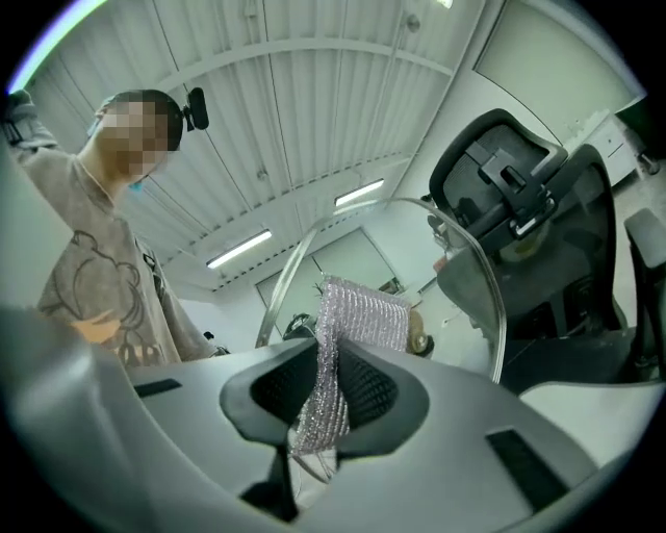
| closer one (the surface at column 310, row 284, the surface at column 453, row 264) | The surface at column 453, row 264. |
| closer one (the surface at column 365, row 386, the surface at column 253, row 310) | The surface at column 365, row 386. |
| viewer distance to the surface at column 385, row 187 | 3.9m. |
